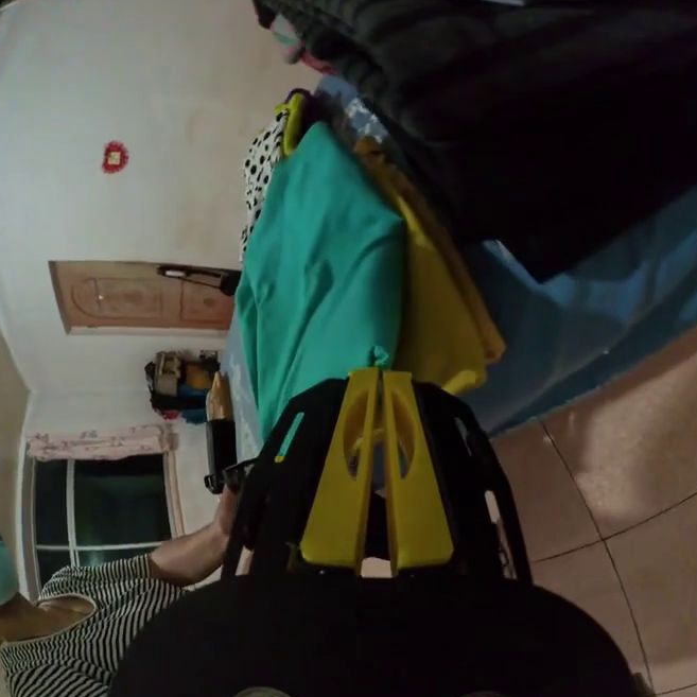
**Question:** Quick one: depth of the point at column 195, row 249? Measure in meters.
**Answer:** I'd estimate 3.34 metres.

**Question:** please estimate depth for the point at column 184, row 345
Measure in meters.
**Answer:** Somewhere near 4.55 metres.

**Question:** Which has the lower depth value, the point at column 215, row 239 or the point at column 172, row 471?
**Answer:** Pretty sure it's the point at column 215, row 239.

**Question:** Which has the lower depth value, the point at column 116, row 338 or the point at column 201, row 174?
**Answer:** The point at column 201, row 174 is nearer the lens.

